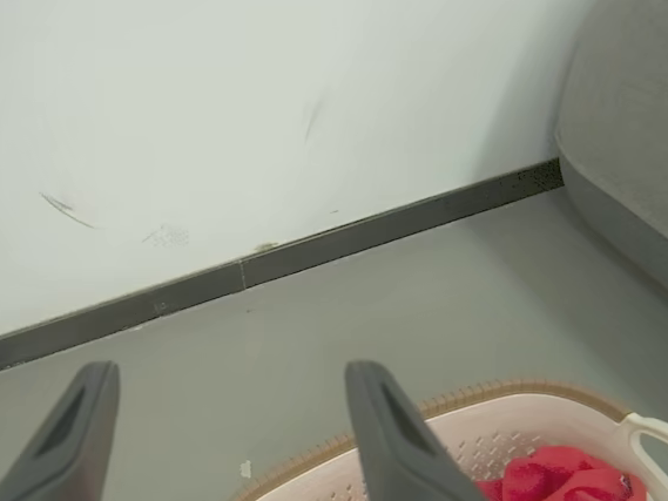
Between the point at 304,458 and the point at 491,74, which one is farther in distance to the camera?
the point at 491,74

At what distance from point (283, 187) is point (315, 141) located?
2.26 inches

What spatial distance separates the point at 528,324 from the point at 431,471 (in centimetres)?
56.4

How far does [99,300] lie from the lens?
59.2cm

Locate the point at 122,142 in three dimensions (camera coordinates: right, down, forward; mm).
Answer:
(-189, -97, 496)

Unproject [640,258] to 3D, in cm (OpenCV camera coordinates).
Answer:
(29.1, 1.0, 59.5)

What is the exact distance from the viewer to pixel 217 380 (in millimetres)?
565

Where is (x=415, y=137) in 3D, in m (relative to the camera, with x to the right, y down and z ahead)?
(0.082, -0.117, 0.632)

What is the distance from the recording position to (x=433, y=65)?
583mm

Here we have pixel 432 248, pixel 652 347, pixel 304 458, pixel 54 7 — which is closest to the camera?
pixel 304 458

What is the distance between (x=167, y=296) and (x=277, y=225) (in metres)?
0.15

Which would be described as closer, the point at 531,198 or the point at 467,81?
the point at 467,81

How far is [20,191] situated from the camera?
18.98 inches

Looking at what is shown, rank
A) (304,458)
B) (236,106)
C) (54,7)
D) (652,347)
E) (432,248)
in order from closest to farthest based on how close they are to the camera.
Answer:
(304,458) → (54,7) → (236,106) → (652,347) → (432,248)

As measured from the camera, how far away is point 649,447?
0.49m

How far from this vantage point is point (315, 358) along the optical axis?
0.58 metres

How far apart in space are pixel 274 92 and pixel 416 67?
143 mm

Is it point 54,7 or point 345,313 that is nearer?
point 54,7

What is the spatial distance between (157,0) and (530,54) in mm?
376

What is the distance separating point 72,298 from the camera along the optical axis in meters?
0.58

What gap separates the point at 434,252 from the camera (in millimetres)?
692

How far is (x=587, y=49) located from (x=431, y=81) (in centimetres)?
13.6

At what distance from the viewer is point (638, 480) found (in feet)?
1.13
